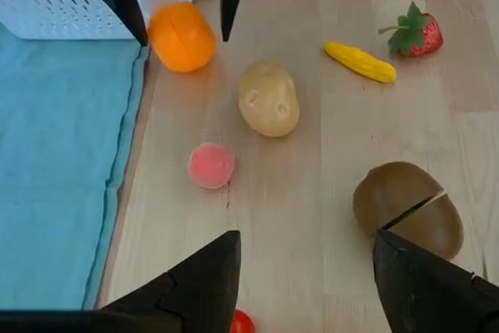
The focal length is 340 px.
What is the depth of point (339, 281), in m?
0.211
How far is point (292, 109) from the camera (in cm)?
23.4
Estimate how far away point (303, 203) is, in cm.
23.3
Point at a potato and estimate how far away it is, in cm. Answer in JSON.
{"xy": [269, 99], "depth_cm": 23.3}
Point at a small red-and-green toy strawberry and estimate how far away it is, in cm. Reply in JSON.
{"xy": [417, 40], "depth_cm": 25.5}
